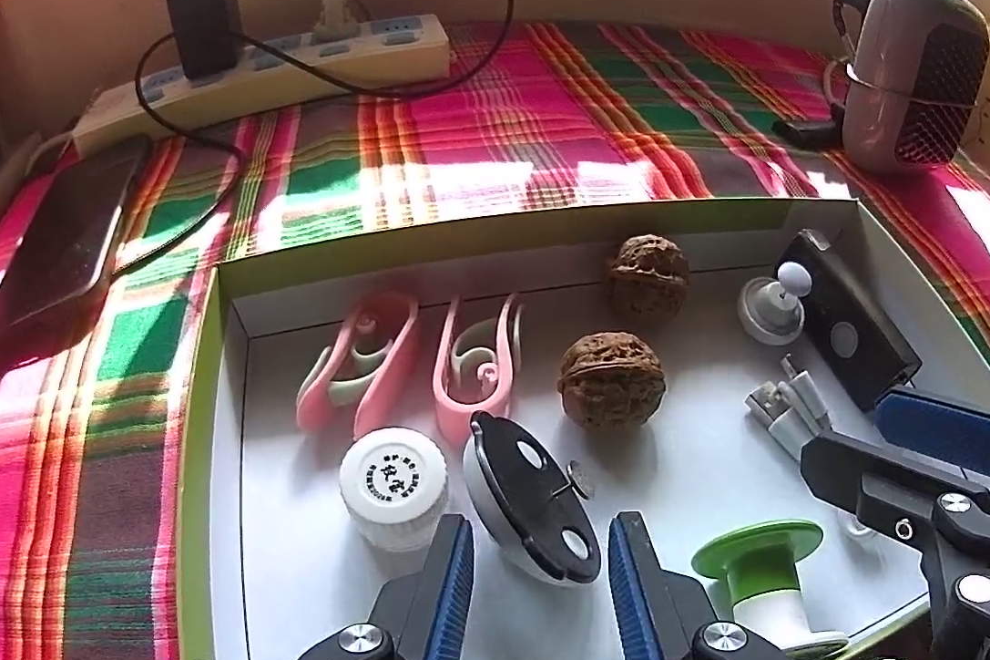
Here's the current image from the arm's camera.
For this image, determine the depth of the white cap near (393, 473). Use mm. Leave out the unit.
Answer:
130
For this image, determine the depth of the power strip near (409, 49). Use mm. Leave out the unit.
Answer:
285
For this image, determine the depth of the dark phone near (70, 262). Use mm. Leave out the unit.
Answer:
180
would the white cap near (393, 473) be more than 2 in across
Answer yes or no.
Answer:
No.
